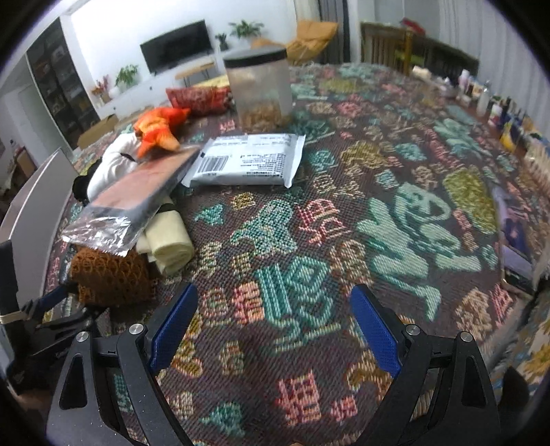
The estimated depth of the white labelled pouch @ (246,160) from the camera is 20.9 cm.
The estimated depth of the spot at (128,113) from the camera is 206.3 cm.
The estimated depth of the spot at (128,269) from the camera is 14.0 cm.
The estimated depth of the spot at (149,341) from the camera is 6.1 cm.
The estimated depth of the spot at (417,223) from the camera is 16.2 cm.
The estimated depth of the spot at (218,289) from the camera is 15.7 cm.
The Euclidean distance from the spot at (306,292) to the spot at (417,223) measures 12.1 cm.
